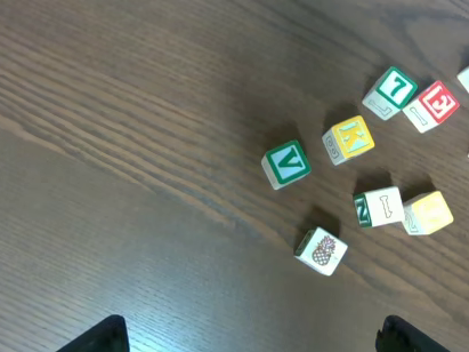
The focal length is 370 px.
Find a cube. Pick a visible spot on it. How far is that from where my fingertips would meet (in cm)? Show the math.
Where the fingertips would meet: at (246, 337), depth ≈ 9.5 cm
Cube: at (322, 249), depth ≈ 30.4 cm
Ahead = object depth - fingertip depth = 30.4 - 9.5 = 20.9 cm
Right of the fingertips ≈ 6.0 cm
Down from the fingertips ≈ 0.2 cm
Straight-line distance = sqrt(ahead^2 + right^2 + down^2) = sqrt(20.9^2 + 6.0^2 + 0.2^2) = 21.7 cm
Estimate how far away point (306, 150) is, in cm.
34.2
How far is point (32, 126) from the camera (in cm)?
32.1
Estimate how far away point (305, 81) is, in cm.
34.8
